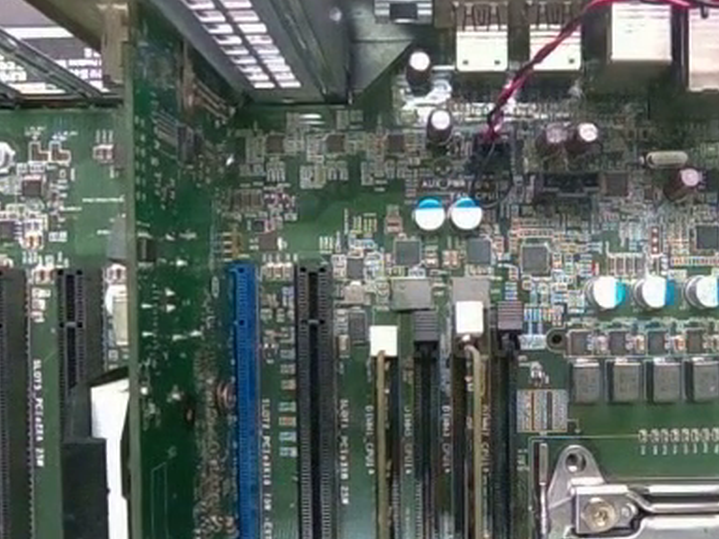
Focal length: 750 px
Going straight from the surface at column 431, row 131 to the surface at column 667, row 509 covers 0.115 m.
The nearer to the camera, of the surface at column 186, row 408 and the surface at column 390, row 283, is the surface at column 186, row 408.
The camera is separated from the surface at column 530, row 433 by 0.191 m.
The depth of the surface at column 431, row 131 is 0.189 m.
